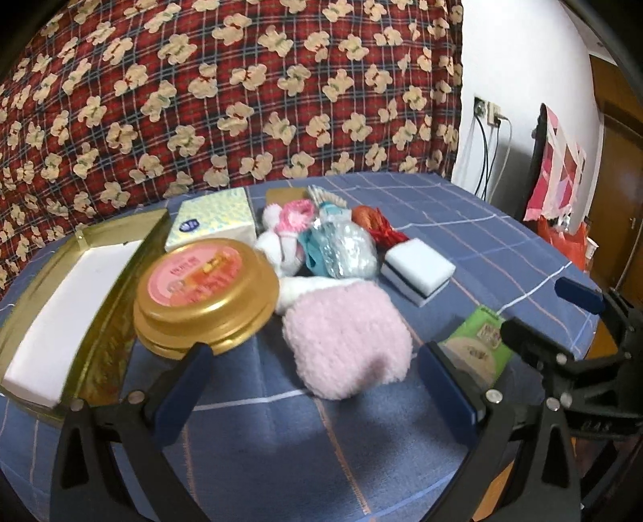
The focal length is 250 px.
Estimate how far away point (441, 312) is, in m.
0.202
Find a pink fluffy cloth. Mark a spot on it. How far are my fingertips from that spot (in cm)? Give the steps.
Where the fingertips would meet: pixel (314, 338), depth ≈ 13.1 cm
Pink fluffy cloth: pixel (347, 335), depth ≈ 13.8 cm
Ahead = object depth - fingertip depth = 13.8 - 13.1 = 0.7 cm
Right of the fingertips ≈ 1.9 cm
Down from the fingertips ≈ 0.0 cm
Straight-line distance = sqrt(ahead^2 + right^2 + down^2) = sqrt(0.7^2 + 1.9^2 + 0.0^2) = 2.0 cm
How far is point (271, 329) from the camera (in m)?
0.189
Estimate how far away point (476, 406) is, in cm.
5.8
